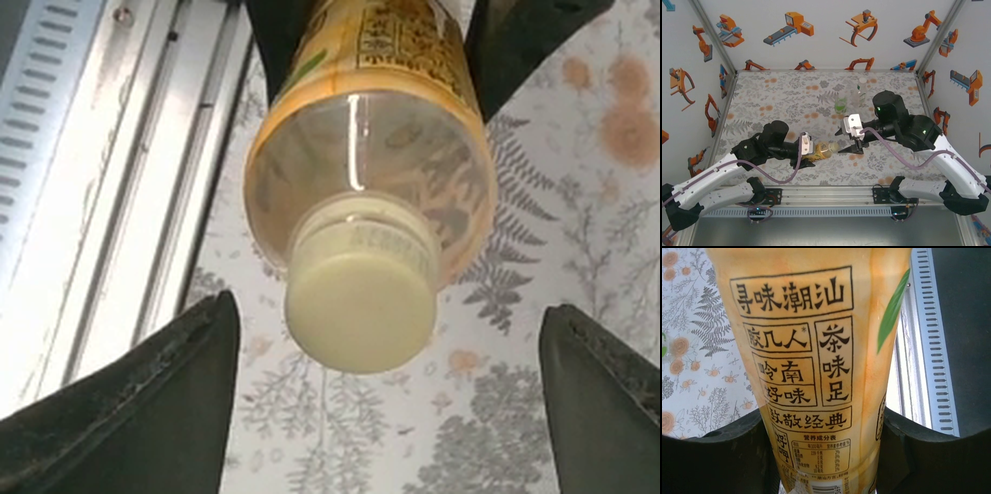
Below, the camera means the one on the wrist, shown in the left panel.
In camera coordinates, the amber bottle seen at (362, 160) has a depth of 19 cm.
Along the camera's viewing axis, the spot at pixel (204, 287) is 50 cm out.
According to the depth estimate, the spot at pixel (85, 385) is 11 cm from the camera.
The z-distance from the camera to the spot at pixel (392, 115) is 19 cm.
